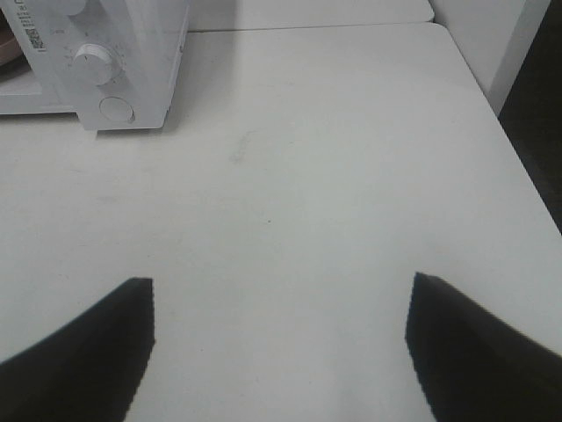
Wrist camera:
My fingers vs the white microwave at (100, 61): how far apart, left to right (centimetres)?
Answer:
Left 16.9 centimetres.
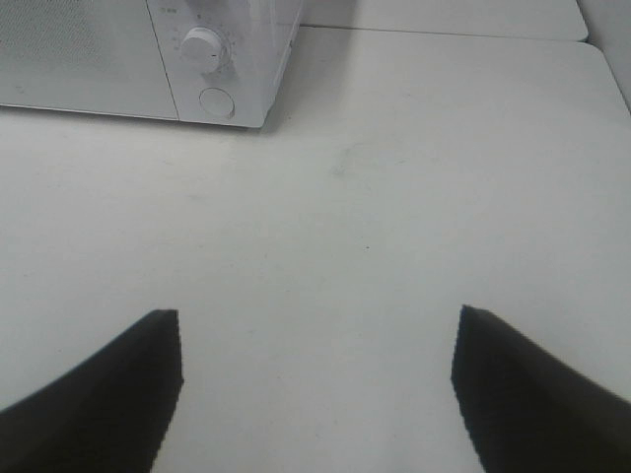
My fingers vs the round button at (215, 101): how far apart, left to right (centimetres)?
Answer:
Left 9.4 centimetres.
